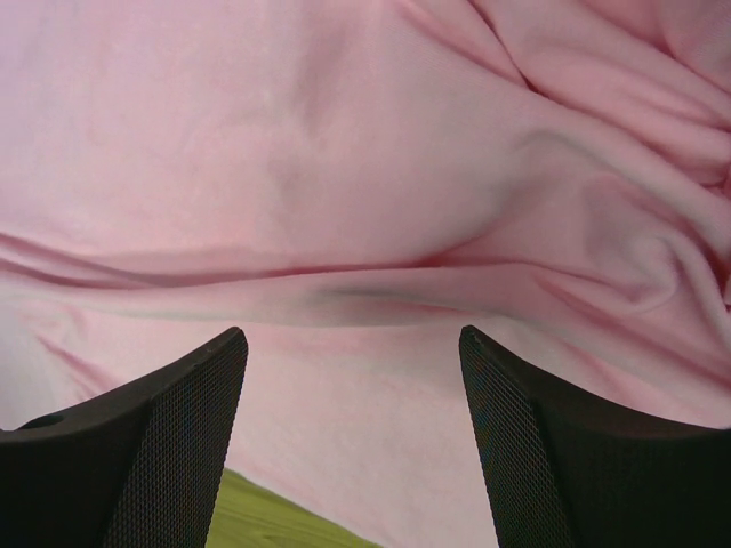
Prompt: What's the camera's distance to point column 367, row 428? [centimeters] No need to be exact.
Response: I'd say 22 cm.

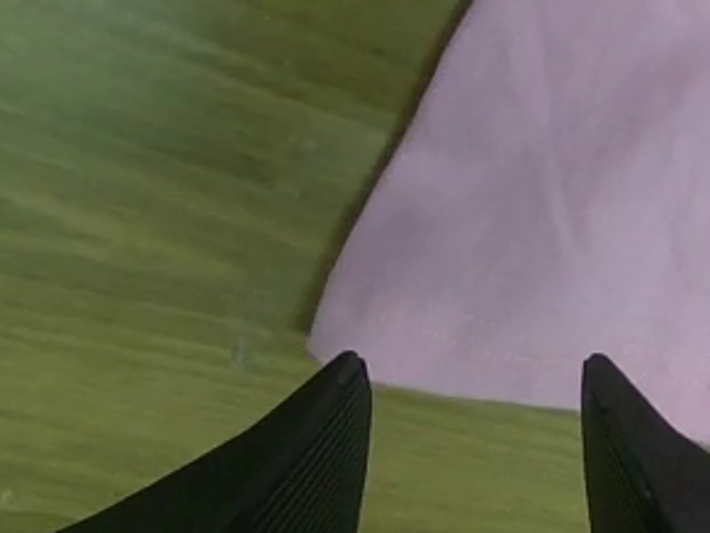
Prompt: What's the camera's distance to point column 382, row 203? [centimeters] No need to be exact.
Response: I'd say 18 cm.

